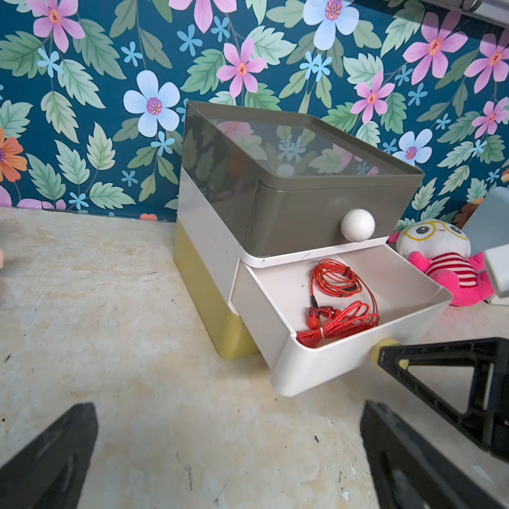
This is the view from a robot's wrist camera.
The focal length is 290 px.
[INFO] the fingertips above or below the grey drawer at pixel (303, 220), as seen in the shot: Below.
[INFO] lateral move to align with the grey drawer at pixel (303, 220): Right 5.9 cm.
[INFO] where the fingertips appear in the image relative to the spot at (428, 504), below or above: Above.
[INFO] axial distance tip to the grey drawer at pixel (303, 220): 16.7 cm.
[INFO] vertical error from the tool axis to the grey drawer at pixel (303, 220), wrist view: Up 0.4 cm.
